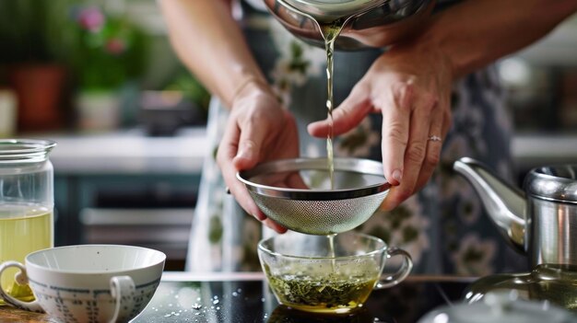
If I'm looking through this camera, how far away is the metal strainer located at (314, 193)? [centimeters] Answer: Depth: 120.2 cm.
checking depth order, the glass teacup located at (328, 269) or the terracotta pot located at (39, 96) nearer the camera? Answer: The glass teacup, by the look of it.
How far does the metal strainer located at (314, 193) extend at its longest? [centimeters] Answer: About 13.6 cm.
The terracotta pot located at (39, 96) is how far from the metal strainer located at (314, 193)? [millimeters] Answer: Roughly 1646 mm.
